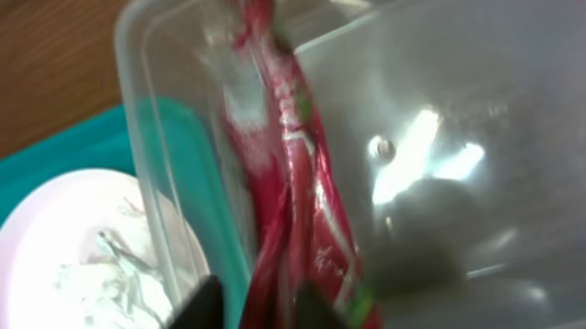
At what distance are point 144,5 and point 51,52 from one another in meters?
0.198

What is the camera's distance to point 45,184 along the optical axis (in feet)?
0.941

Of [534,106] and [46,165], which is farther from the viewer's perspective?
[46,165]

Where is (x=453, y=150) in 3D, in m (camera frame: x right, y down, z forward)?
(0.088, -0.008, 0.242)

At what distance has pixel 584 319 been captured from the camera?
22.2 cm

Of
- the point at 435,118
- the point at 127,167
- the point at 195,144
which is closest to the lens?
the point at 195,144

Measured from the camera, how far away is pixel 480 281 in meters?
0.233

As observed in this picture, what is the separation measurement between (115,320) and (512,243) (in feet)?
0.814

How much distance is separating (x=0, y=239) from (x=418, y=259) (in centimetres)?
28.5

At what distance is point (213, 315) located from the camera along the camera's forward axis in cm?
8.0

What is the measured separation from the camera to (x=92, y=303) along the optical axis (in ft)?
0.947

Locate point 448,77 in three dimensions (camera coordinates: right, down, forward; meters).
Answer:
(0.087, -0.049, 0.246)

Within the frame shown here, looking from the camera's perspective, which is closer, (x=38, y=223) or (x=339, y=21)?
(x=339, y=21)

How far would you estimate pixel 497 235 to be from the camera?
233mm

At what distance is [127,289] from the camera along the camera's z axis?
0.283 m

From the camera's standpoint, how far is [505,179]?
0.235 meters

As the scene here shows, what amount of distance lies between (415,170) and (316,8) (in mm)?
113

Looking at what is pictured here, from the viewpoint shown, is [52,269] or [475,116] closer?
[475,116]

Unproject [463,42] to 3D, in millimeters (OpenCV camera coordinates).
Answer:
(97, -70, 246)

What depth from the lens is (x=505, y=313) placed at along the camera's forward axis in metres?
0.230

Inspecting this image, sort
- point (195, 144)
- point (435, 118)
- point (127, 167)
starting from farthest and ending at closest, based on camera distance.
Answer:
point (127, 167)
point (435, 118)
point (195, 144)

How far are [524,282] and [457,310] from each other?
1.41 inches

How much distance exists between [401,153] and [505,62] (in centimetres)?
7.5
